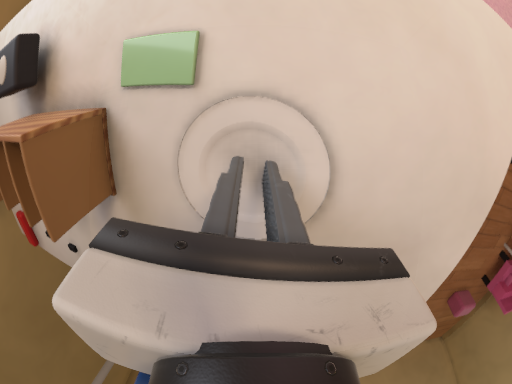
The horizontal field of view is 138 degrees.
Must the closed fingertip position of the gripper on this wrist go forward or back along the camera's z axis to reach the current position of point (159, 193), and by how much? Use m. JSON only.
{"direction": "forward", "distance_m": 0.056}

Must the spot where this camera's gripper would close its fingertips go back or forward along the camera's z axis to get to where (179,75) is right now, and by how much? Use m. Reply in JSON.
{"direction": "back", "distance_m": 0.021}

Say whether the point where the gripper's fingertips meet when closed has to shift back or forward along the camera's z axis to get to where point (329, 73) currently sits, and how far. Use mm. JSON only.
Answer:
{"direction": "back", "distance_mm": 33}

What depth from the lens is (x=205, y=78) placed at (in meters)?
0.191

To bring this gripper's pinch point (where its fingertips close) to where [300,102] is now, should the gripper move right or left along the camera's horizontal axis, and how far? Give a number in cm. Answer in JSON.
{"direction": "right", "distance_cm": 4.6}

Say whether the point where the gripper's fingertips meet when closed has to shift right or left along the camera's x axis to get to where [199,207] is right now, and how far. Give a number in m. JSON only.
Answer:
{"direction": "left", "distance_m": 0.067}

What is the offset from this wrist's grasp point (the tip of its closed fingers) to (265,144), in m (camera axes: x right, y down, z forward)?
(0.012, -0.027, 0.004)

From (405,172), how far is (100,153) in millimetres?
381

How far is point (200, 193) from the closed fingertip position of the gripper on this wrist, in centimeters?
7.7

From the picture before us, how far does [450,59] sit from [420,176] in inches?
5.94

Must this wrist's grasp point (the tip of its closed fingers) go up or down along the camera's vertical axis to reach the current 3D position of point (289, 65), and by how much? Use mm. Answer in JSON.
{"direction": "up", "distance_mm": 99}

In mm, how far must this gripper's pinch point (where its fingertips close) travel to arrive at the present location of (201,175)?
65

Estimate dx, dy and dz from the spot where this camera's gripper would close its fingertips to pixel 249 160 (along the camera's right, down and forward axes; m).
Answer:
(-0.004, -0.012, 0.015)

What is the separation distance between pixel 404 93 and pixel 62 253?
807mm

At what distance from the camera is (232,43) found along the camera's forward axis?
0.172m

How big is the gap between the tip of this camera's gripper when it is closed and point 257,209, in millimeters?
59

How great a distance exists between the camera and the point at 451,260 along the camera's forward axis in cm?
25.8

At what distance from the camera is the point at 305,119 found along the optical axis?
192mm

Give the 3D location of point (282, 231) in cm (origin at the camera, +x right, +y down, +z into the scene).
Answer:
(1.3, 2.0, 10.6)

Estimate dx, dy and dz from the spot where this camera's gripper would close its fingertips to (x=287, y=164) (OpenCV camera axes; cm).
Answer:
(3.6, -0.7, 1.1)
